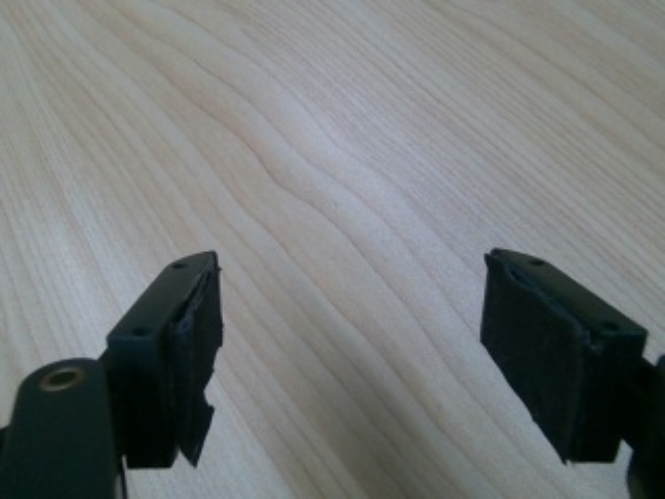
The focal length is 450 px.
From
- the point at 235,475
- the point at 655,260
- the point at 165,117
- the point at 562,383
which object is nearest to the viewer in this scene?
the point at 562,383

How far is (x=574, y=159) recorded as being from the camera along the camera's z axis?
0.547 ft

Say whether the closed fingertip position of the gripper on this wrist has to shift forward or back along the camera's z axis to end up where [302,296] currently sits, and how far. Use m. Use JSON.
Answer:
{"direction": "forward", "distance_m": 0.036}

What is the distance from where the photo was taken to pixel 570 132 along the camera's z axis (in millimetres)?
171

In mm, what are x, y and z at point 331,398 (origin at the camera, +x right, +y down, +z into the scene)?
(0, 45, 136)

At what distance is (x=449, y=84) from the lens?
18.1cm

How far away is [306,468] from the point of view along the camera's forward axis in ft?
0.42

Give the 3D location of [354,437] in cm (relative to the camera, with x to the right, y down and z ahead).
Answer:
(0.6, 5.5, 13.2)

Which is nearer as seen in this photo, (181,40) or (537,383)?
(537,383)

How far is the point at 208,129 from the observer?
176 millimetres

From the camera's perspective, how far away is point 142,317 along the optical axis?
0.230ft

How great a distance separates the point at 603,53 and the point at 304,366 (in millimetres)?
171

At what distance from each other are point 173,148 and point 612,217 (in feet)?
0.53

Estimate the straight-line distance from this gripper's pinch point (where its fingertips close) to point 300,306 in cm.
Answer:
3.9

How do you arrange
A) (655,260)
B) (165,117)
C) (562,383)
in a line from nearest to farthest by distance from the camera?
1. (562,383)
2. (655,260)
3. (165,117)

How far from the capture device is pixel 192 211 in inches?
6.40

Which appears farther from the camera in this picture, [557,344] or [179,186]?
[179,186]

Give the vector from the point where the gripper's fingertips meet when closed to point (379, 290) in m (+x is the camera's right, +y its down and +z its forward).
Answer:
(0.011, 0.005, 0.036)

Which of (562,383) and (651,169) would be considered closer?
(562,383)

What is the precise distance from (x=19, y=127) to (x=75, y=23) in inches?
2.34

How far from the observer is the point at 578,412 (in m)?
0.07

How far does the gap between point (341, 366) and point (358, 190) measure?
0.06m

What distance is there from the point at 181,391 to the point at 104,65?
6.90 inches

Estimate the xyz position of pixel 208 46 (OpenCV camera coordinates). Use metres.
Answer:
(-0.054, -0.088, 0.194)

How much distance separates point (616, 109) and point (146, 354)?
18.7cm

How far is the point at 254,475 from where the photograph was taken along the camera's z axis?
12.8 centimetres

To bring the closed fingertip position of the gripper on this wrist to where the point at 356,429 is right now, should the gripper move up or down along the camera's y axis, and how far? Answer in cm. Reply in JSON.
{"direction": "down", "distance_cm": 4.4}
